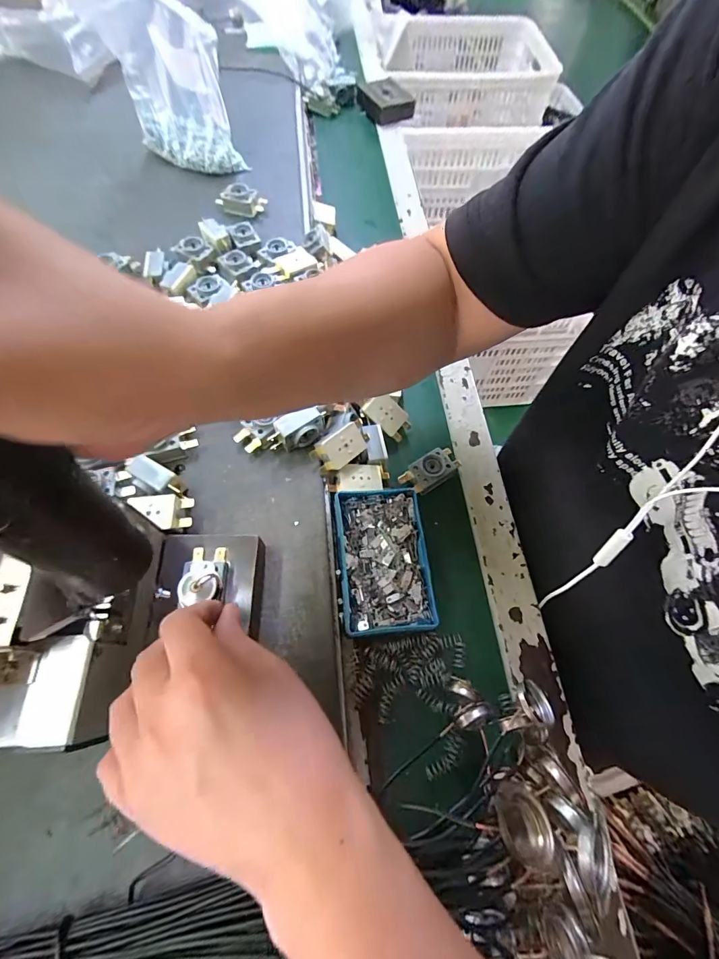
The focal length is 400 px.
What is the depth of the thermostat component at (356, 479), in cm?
35.5
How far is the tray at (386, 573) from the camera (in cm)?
32.8
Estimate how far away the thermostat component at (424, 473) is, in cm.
37.1
